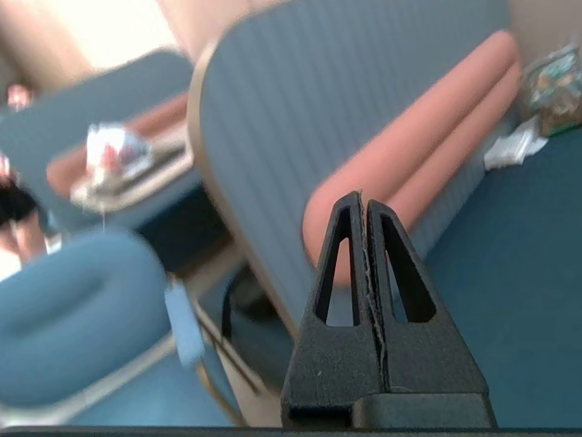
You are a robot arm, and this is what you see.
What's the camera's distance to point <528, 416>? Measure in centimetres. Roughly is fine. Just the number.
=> 55
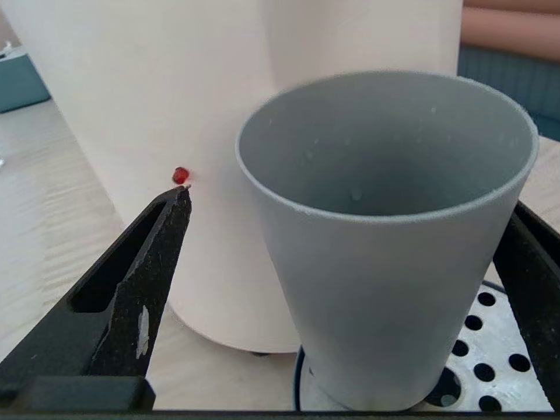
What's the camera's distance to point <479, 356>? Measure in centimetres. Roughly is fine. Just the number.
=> 16
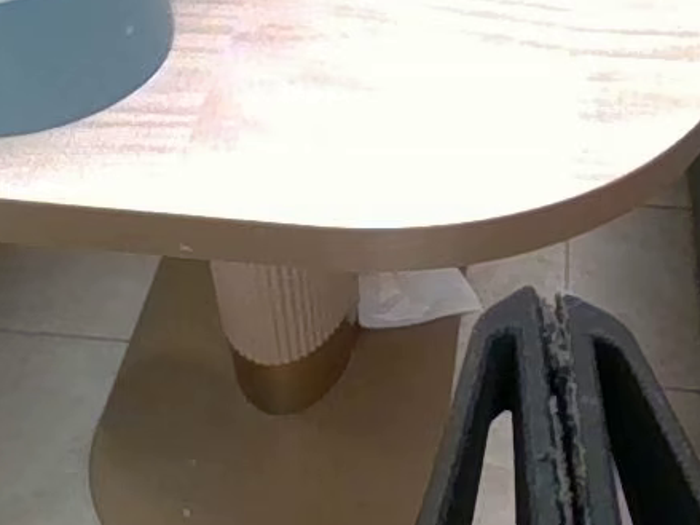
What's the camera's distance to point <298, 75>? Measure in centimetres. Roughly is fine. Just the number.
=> 39
